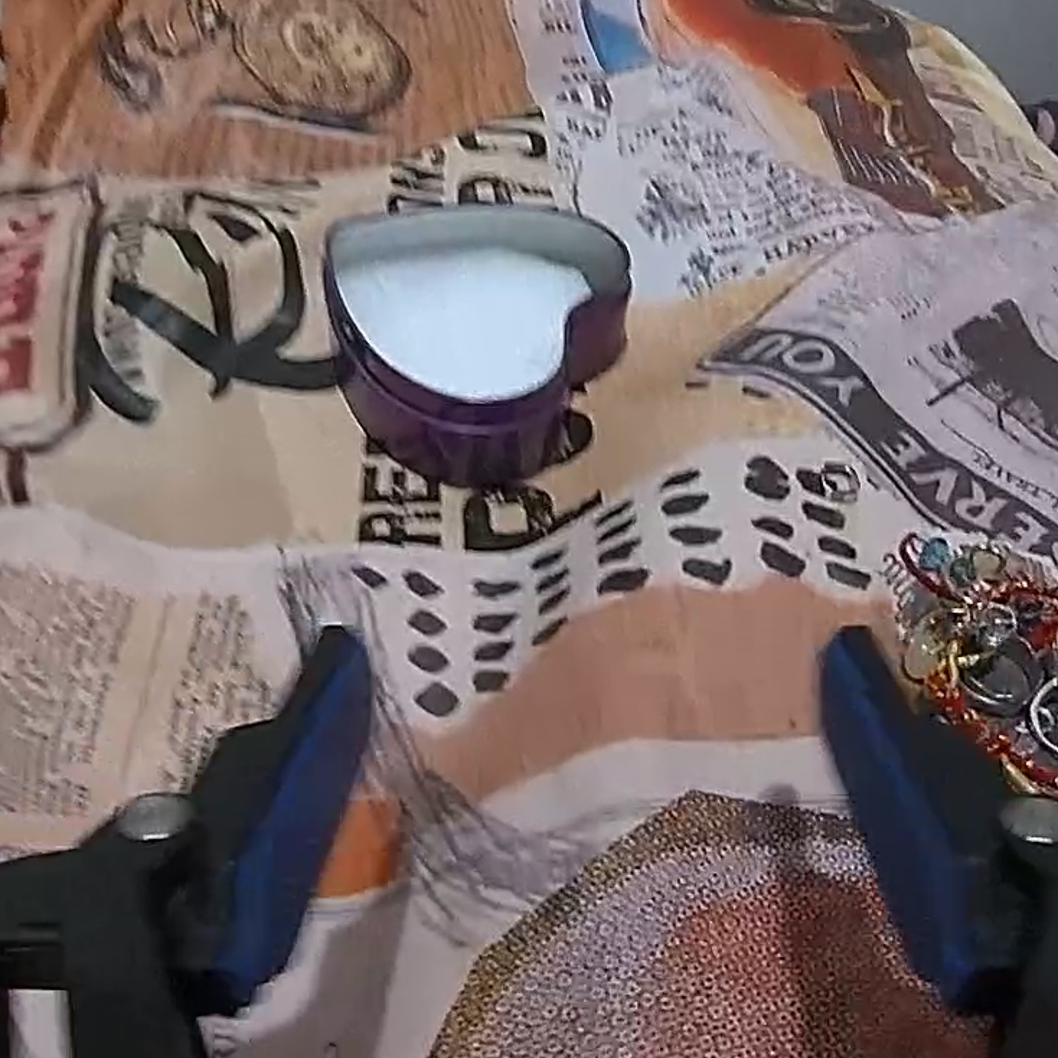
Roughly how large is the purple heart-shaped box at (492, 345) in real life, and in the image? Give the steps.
Real size ≈ 9.5 cm
Endpoints: (333, 345), (623, 345)
Size in the image = 623 - 333 = 290 px
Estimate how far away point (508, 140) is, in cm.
38.7
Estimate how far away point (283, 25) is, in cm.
52.4
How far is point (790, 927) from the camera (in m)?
0.124
